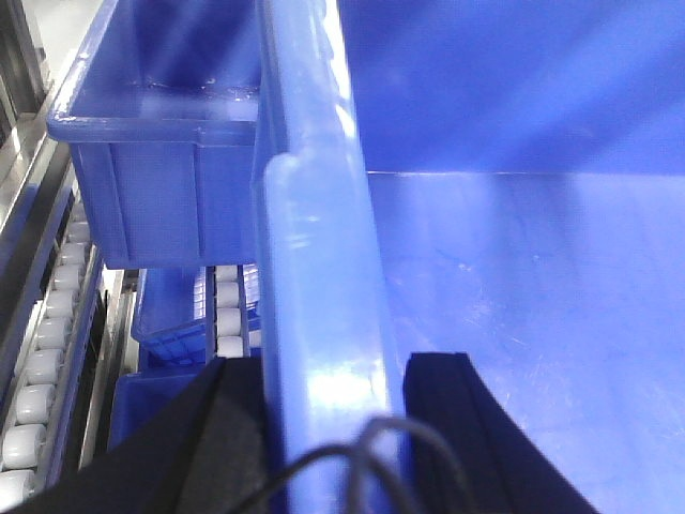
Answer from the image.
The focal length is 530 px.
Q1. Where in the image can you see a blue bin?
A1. (535, 300)

